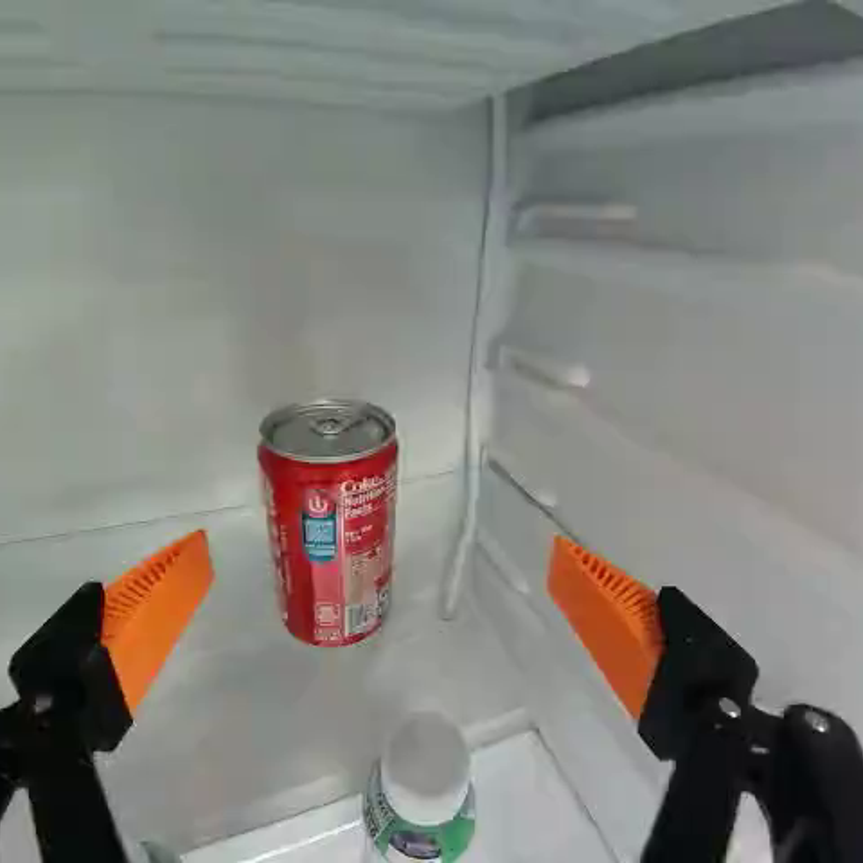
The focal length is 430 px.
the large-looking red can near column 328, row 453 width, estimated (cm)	5.1
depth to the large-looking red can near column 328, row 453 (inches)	6.1
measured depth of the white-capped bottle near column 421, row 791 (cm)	18.3
